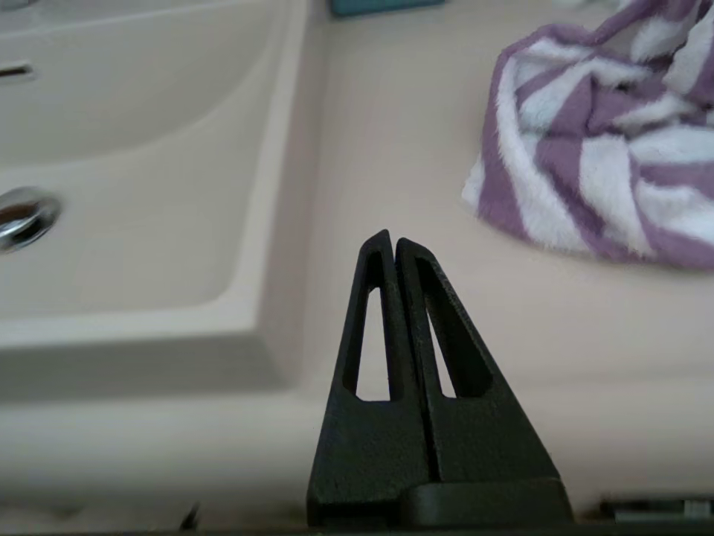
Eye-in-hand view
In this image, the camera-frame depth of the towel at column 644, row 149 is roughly 0.26 m.
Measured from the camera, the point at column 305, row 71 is 0.33 m away.
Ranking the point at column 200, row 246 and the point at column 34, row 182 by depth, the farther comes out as the point at column 34, row 182.
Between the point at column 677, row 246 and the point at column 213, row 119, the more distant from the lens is the point at column 213, row 119.
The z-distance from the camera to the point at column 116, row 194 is 0.45 m.
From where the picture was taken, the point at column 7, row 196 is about 0.48 m away.
